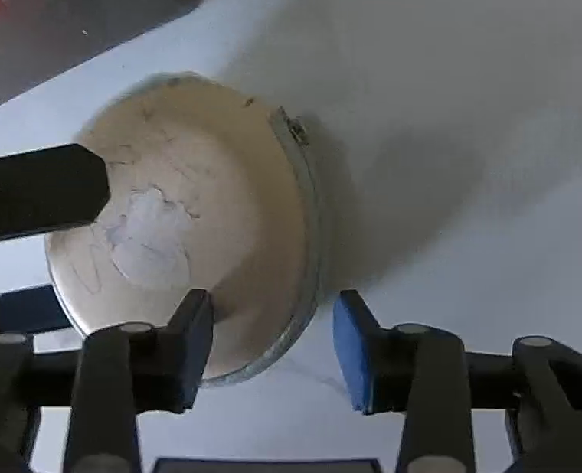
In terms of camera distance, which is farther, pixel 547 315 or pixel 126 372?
pixel 547 315

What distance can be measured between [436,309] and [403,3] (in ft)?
0.354

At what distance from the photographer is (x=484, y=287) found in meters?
0.185

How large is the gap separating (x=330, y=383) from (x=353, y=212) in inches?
2.45

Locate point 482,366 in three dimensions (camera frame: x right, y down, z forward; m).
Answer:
(0.032, 0.022, 0.091)

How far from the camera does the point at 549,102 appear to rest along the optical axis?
0.565ft

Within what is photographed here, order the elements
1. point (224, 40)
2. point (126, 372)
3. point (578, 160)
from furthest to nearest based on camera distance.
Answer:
point (224, 40) > point (578, 160) > point (126, 372)

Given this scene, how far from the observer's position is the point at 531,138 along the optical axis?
0.577 feet

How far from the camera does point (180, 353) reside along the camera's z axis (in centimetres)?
9.7

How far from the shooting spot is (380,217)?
0.646 feet

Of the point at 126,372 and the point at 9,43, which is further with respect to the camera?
the point at 9,43

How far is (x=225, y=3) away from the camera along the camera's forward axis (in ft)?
0.708

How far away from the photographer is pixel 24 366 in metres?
0.081

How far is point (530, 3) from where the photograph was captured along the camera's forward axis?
0.562 ft

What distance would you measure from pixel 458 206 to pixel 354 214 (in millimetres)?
36

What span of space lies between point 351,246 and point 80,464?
0.494 ft

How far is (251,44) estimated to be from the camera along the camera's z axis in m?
0.213

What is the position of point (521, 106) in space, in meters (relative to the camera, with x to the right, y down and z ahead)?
(0.077, -0.042, 0.176)

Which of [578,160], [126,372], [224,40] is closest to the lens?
[126,372]

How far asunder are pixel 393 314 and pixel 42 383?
136mm

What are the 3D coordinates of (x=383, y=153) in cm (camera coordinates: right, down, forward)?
(3.2, -2.8, 19.5)

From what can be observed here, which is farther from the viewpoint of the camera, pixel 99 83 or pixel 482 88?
pixel 99 83
